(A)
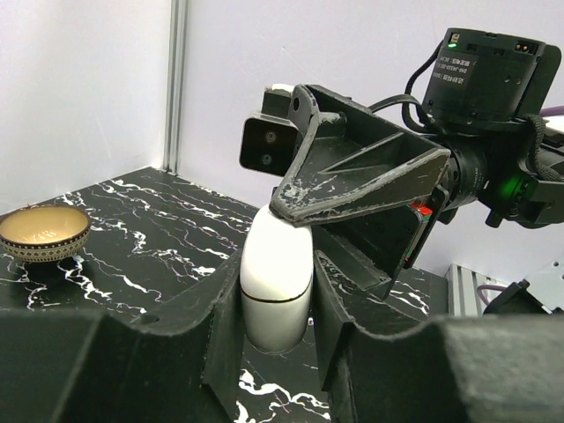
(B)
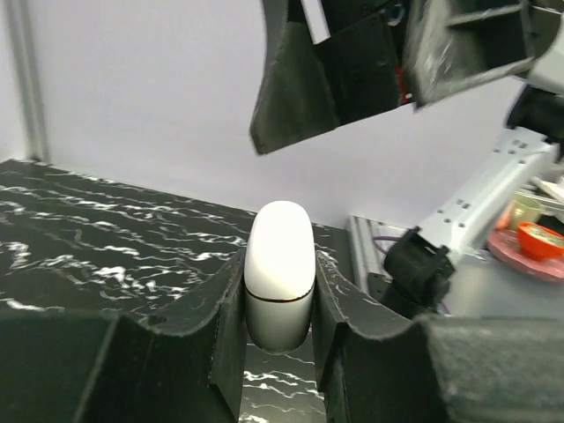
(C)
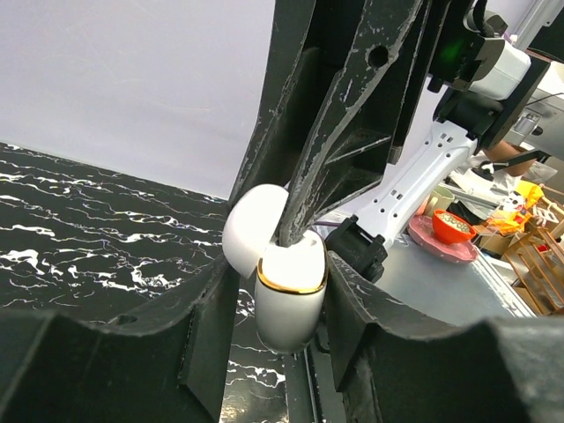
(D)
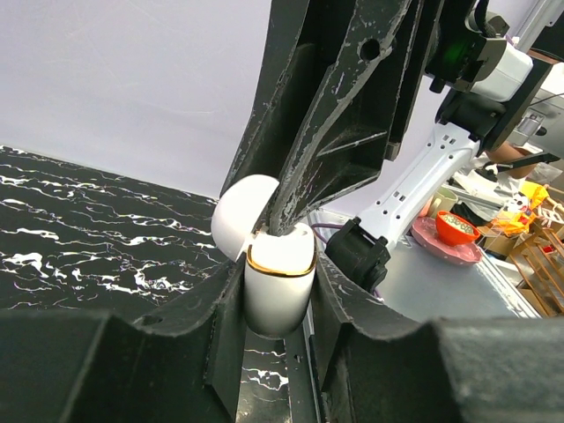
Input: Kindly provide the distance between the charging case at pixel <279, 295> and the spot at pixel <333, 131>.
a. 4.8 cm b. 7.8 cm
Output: b. 7.8 cm
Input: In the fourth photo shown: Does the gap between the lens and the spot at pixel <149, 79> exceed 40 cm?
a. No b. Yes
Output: b. Yes
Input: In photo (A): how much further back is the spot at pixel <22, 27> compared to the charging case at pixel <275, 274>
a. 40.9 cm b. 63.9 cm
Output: a. 40.9 cm
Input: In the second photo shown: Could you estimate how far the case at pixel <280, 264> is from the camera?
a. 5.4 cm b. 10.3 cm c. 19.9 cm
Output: b. 10.3 cm
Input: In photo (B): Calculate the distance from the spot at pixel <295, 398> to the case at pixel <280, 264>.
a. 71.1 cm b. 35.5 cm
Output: b. 35.5 cm
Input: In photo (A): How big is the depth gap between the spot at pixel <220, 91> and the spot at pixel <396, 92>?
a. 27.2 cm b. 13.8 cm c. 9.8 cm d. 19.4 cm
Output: b. 13.8 cm
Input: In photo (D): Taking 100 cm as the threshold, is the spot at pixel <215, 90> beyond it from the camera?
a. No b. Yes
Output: a. No
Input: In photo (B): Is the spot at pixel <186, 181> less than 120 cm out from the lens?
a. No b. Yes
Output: b. Yes
